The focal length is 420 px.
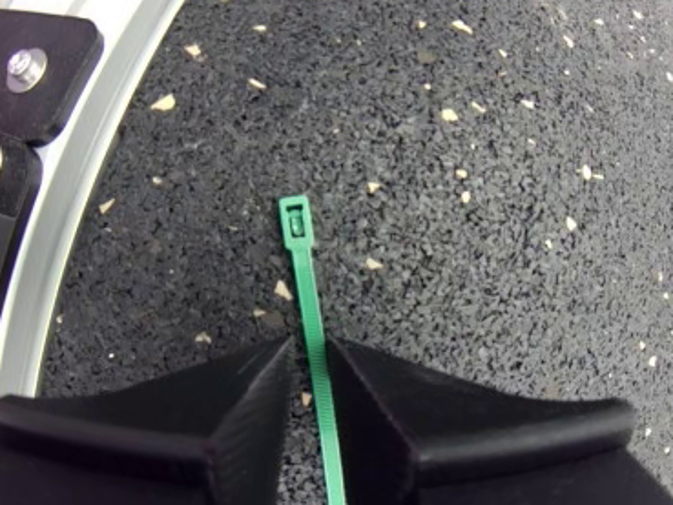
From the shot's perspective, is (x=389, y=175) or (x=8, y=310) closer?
(x=8, y=310)

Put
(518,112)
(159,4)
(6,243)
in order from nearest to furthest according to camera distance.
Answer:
(6,243) → (159,4) → (518,112)

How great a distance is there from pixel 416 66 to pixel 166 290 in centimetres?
10.7

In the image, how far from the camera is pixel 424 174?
12.3cm

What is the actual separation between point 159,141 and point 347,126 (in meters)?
0.06

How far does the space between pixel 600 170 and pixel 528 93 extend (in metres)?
0.04

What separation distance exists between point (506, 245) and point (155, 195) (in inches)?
4.29

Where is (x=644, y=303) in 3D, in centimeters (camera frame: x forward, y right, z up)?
(12.8, 12.0, -2.1)

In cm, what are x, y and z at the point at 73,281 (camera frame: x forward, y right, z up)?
(11.0, -8.1, -1.0)

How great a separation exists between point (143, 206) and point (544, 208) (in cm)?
12.8

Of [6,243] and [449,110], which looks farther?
[449,110]

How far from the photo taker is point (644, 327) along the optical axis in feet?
0.42

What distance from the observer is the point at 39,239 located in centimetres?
9.2

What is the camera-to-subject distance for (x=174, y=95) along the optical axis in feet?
0.39

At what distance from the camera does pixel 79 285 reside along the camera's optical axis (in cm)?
11.0

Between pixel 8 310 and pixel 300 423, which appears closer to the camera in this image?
pixel 8 310

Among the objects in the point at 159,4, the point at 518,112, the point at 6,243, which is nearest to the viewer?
the point at 6,243

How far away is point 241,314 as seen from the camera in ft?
0.38

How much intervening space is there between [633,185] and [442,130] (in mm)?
86

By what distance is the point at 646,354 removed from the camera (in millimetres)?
127

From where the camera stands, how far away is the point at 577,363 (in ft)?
0.40

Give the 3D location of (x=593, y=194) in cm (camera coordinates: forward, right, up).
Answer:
(12.9, 9.4, 2.0)

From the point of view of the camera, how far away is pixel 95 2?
0.10 metres
